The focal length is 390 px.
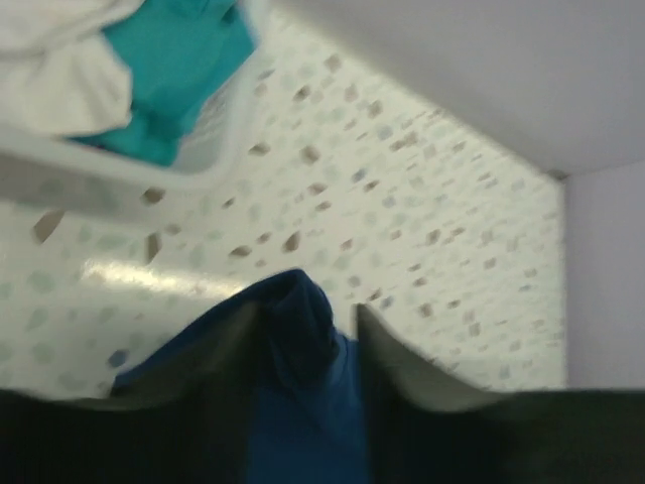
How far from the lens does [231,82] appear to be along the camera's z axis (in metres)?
0.275

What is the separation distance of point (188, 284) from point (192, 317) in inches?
1.11

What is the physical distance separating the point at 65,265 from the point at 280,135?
0.233m

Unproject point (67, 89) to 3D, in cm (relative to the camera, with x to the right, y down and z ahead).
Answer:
(-15.0, -9.0, 22.3)

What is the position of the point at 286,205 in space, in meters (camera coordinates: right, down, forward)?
(-0.044, -0.042, 0.409)

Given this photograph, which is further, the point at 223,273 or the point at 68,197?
the point at 223,273

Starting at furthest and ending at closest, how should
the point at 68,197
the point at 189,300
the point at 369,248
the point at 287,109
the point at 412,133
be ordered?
1. the point at 412,133
2. the point at 369,248
3. the point at 287,109
4. the point at 189,300
5. the point at 68,197

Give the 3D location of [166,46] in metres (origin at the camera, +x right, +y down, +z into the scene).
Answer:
(-0.102, -0.124, 0.243)

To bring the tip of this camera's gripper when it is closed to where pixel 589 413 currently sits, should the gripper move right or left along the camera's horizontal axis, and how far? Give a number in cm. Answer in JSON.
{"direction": "right", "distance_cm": 3.1}

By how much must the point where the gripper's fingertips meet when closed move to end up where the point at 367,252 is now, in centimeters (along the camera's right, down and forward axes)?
(5.4, -1.6, 32.0)

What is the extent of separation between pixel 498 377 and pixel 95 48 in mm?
630

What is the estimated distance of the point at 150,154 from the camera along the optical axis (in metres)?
0.268

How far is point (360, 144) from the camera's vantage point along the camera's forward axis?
482mm

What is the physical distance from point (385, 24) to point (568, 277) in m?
0.634

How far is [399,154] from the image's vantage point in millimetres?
523

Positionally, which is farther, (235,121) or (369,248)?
(369,248)

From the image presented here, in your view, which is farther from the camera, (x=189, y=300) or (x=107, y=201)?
(x=189, y=300)

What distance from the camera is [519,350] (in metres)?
0.643

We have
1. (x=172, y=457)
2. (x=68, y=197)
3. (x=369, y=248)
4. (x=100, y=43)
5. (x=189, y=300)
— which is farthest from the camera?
(x=369, y=248)

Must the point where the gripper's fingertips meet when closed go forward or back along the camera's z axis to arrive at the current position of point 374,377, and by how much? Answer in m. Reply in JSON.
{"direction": "back", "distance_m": 0.069}

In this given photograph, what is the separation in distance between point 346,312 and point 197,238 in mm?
182

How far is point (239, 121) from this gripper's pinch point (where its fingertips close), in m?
0.175

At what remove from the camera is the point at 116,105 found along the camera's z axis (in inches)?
9.13

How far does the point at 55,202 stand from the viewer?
28.9 cm

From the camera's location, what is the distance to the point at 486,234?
62.3 centimetres

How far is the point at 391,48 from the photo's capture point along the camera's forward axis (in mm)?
517

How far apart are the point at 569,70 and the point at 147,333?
0.602 metres
